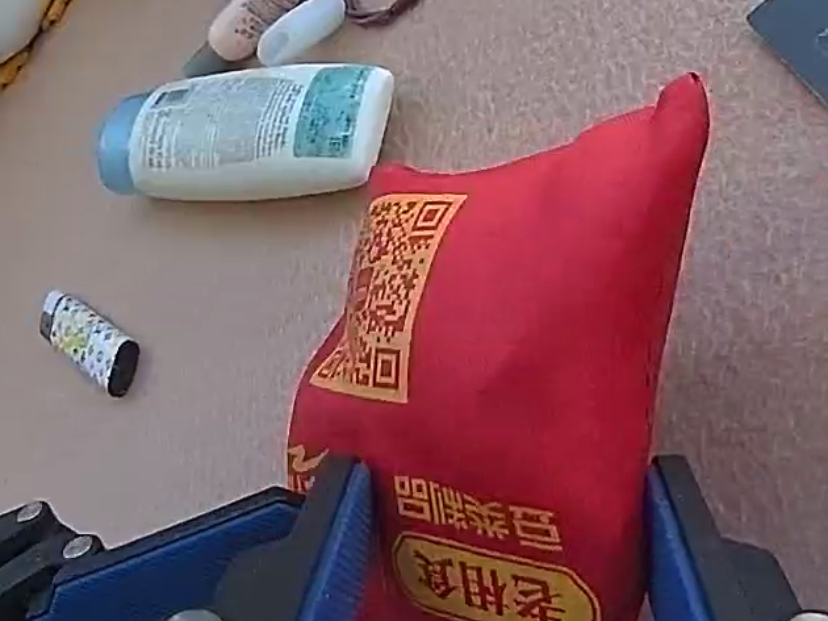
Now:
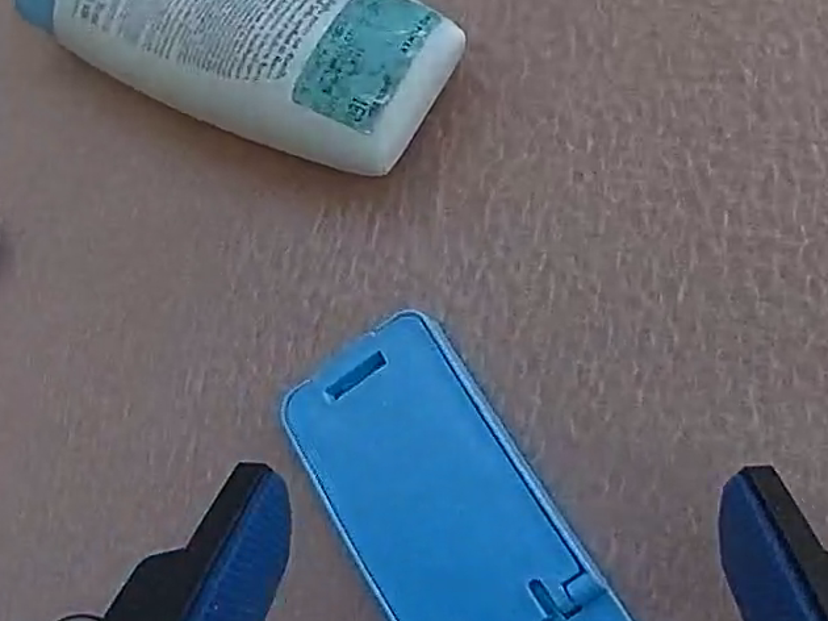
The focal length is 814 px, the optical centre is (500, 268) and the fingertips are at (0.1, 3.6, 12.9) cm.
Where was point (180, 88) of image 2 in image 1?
[226, 184]
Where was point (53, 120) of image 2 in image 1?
[152, 248]
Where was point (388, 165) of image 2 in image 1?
[367, 173]
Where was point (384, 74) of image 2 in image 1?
[345, 116]
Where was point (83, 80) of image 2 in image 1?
[164, 212]
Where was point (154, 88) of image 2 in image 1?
[210, 193]
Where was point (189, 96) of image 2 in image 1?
[233, 187]
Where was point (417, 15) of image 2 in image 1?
[355, 72]
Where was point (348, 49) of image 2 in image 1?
[318, 110]
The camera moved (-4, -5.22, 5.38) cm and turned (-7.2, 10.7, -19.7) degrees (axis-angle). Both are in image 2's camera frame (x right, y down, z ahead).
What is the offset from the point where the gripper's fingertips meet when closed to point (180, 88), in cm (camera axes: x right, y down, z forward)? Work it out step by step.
Match in image 1: (226, 184)
Lens distortion: large, but it has little effect on this depth
With the camera's turn undone = (226, 184) rotated by (7.2, -10.7, 19.7) degrees = (105, -57)
Parallax in y = -57 - 88 = -145 px
Pixels from centre = -57 - 268 = -325 px
Depth = (focal length * move down - pixels from centre * move ahead) / parallax = (814 * (-5.22) - (-325) * 5.38) / (-145) = (-4249.08 - (-1748.5)) / (-145) = -2500.58 / (-145) = 17.2 cm
Right of the camera: about -7.3 cm
Down from the camera: about -4.1 cm
Offset = (right, down, depth) - fingertips = (-7.3, -4.1, 17.2) - (0.1, 3.6, 12.9) = (-7.4, -7.7, 4.3) cm
Is that point where the fingertips would close? no
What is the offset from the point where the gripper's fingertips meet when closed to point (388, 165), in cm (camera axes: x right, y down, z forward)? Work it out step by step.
Match in image 1: (367, 173)
Lens distortion: small
With the camera's turn undone = (367, 173) rotated by (7.2, -10.7, 19.7) degrees = (263, -8)
Parallax in y = -8 - 165 = -173 px
Pixels from centre = -8 - 268 = -276 px
Depth = (focal length * move down - pixels from centre * move ahead) / parallax = (814 * (-5.22) - (-276) * 5.38) / (-173) = (-4249.08 - (-1484.88)) / (-173) = -2764.2 / (-173) = 16.0 cm
Right of the camera = (x - centre x) * depth / focal length = (388 - 500) * 16.0 / 814 = -2.2 cm
Down from the camera = (y - centre y) * depth / focal length = (165 - 268) * 16.0 / 814 = -2.0 cm
Offset = (right, down, depth) - fingertips = (-2.2, -2.0, 16.0) - (0.1, 3.6, 12.9) = (-2.3, -5.6, 3.1) cm
Is that point where the fingertips would close? no
